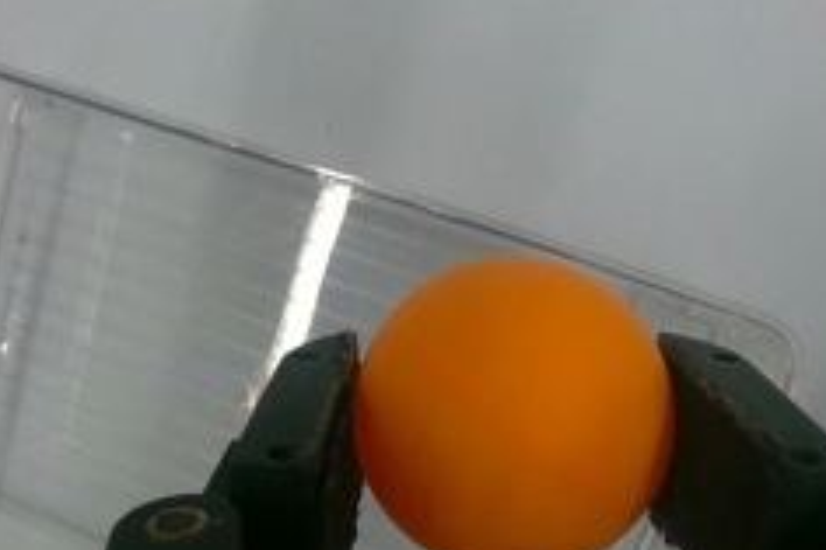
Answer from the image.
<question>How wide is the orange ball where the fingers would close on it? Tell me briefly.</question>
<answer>Best guess: 3.4 cm.</answer>
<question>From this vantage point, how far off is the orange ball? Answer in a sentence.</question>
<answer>That's 7.6 cm.</answer>
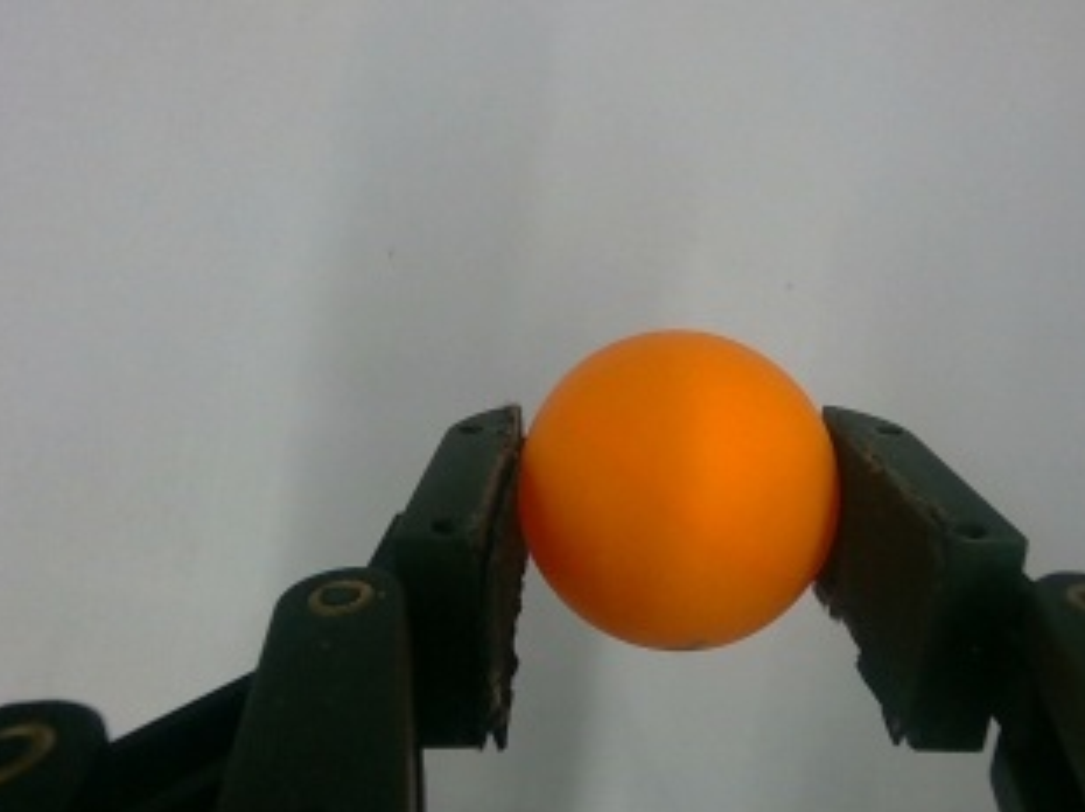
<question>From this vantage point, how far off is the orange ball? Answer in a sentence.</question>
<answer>That's 7.4 cm.</answer>
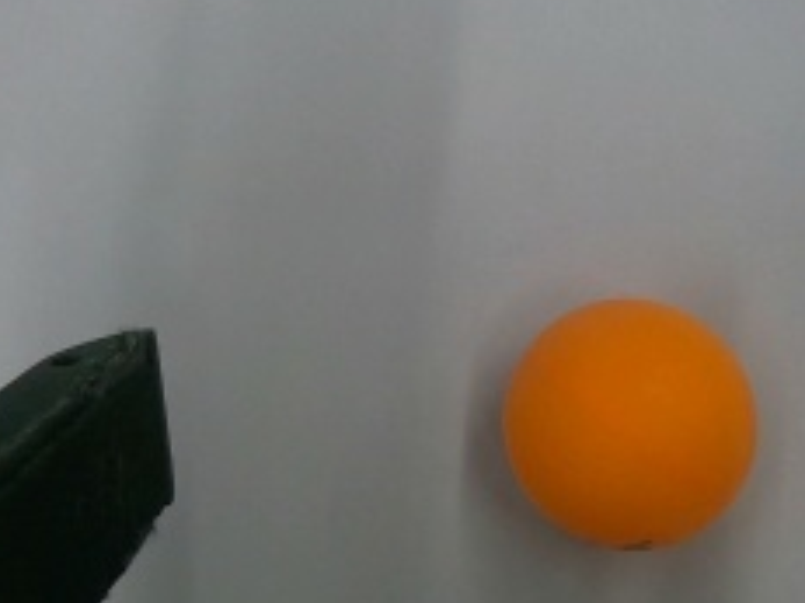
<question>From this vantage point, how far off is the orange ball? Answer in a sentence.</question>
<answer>That's 11.2 cm.</answer>
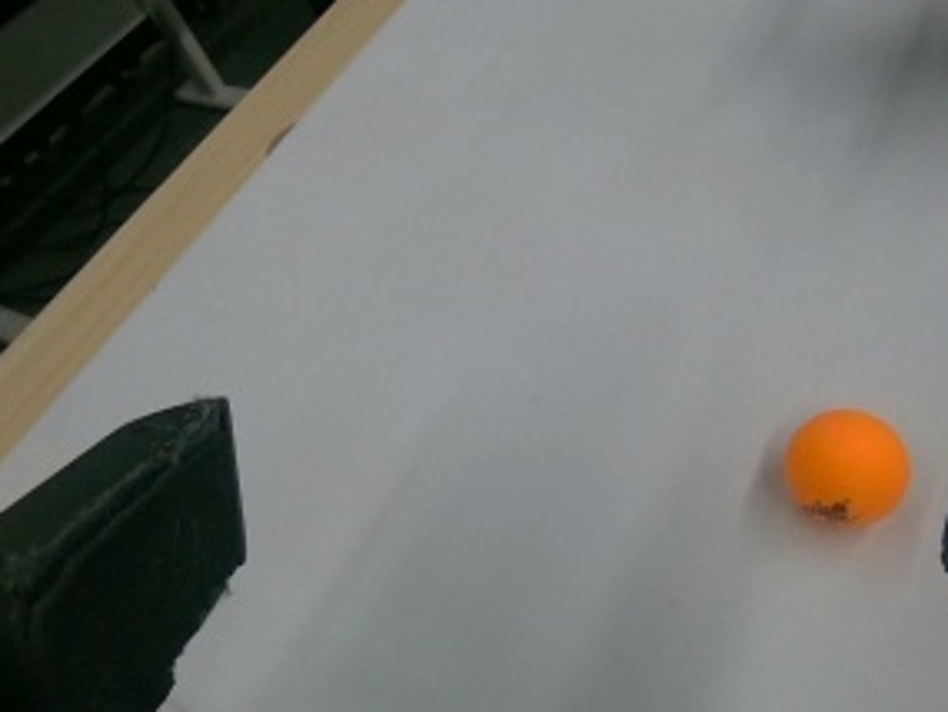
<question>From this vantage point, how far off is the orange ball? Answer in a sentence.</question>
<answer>That's 23.5 cm.</answer>
